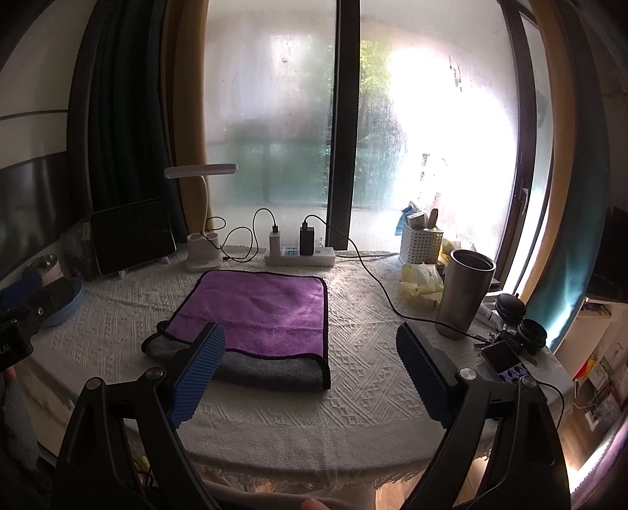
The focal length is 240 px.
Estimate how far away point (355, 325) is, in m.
0.428
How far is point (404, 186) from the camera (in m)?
0.762
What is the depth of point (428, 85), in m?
0.599
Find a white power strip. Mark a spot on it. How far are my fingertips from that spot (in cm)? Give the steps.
Where the fingertips would meet: pixel (313, 324), depth: about 12.9 cm
White power strip: pixel (324, 255), depth: about 64.3 cm
Forward = object depth - fingertip depth = 64.3 - 12.9 = 51.4 cm
Right of the fingertips: about 3.2 cm
Down from the fingertips: about -4.2 cm
Distance = sqrt(forward^2 + right^2 + down^2) = sqrt(51.4^2 + 3.2^2 + (-4.2)^2) = 51.7 cm
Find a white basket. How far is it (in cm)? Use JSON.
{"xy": [419, 245], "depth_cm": 59.5}
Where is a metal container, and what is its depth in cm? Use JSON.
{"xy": [470, 270], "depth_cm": 32.0}
